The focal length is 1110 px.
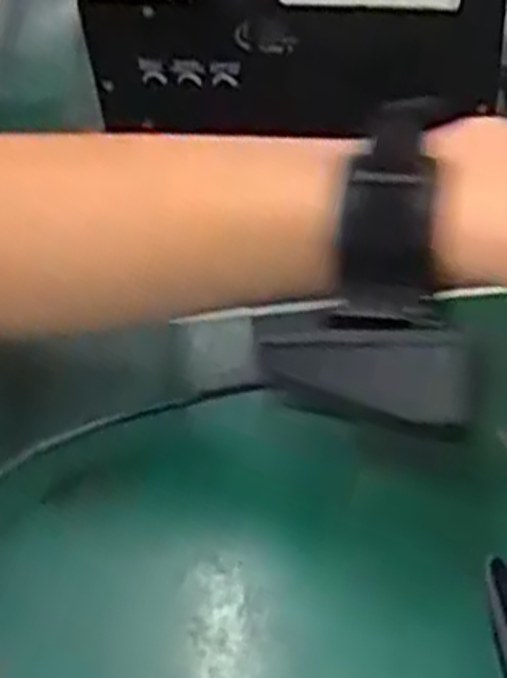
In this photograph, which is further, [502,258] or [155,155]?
[155,155]

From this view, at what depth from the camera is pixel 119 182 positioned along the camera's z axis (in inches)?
14.61

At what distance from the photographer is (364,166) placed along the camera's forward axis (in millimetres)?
337

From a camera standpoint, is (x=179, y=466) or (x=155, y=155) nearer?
(x=155, y=155)

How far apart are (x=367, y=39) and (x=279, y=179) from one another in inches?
5.82

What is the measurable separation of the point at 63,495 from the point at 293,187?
14.4 cm

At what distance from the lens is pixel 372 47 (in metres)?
0.474

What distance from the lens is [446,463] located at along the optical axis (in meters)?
0.395

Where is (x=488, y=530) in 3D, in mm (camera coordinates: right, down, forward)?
(79, 65, 370)

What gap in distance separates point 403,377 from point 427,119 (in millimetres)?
83

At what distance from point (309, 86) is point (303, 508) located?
0.637 feet

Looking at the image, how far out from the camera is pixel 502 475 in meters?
0.393

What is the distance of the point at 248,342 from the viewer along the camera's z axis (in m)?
0.370

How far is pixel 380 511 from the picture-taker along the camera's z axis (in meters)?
0.384

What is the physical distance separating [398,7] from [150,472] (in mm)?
215

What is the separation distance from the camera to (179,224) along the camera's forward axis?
14.39 inches

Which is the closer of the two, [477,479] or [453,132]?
[453,132]

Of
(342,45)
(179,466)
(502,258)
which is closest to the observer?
(502,258)

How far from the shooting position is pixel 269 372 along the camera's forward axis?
0.371 metres

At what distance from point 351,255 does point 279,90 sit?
0.172 metres

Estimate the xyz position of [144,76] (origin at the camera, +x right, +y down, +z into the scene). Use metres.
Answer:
(-0.049, -0.118, 0.503)

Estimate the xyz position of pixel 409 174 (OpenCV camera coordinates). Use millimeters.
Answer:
(47, -49, 329)

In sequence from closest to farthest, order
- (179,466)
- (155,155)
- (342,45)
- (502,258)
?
1. (502,258)
2. (155,155)
3. (179,466)
4. (342,45)
